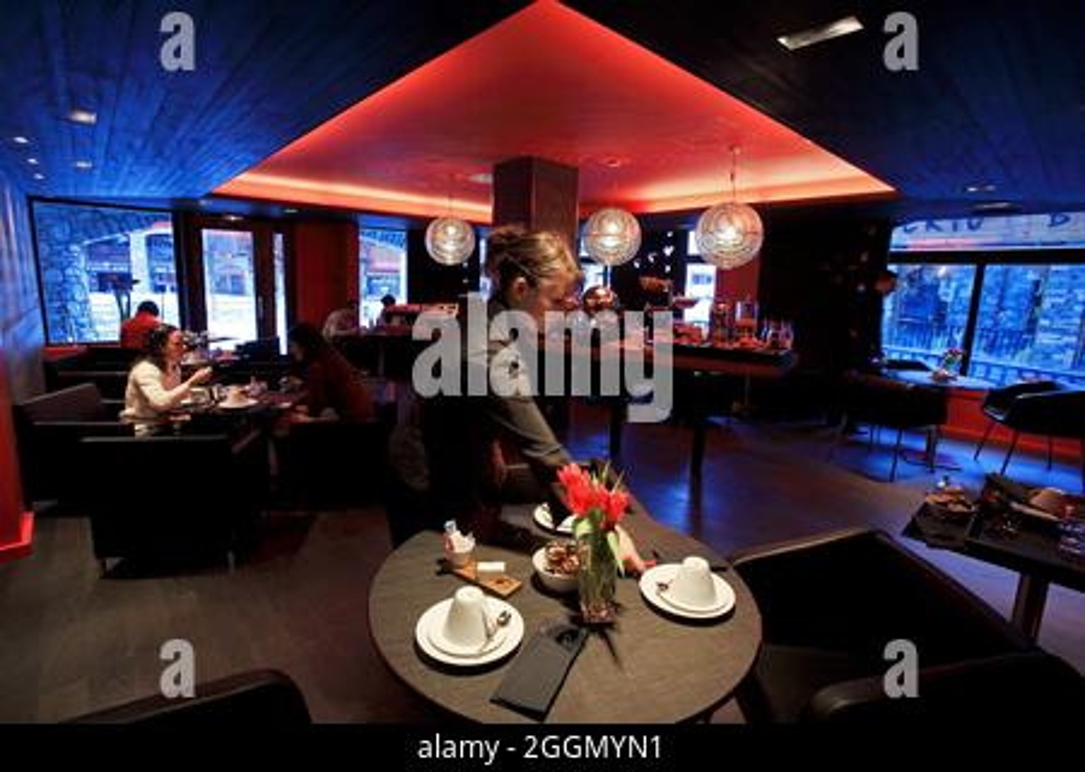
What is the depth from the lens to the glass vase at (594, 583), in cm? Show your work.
Edges: (596, 531), (598, 624)
Actual size across the line of sight ≈ 22.2 cm
Apparent size = √((598 − 596)² + (624 − 531)²) = 93 px
Focal length ≈ 530 px
Depth = focal length × actual size ÷ apparent size = 530 × 22.2 ÷ 93 = 126.5 cm
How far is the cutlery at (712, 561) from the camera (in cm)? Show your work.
Edges: (651, 558), (730, 565)
Actual size across the line of sight ≈ 22.9 cm
Apparent size = √((730 − 651)² + (565 − 558)²) = 79 px
Depth = focal length × actual size ÷ apparent size = 530 × 22.9 ÷ 79 = 153.6 cm
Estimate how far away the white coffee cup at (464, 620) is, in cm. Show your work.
Edges: (466, 586), (465, 648)
Actual size across the line of sight ≈ 13.3 cm
Apparent size = √((466 − 465)² + (648 − 586)²) = 62 px
Depth = focal length × actual size ÷ apparent size = 530 × 13.3 ÷ 62 = 113.7 cm
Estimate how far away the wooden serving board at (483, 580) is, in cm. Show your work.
Edges: (457, 567), (513, 596)
Actual size across the line of sight ≈ 16.4 cm
Apparent size = √((513 − 457)² + (596 − 567)²) = 63 px
Depth = focal length × actual size ÷ apparent size = 530 × 16.4 ÷ 63 = 138.0 cm
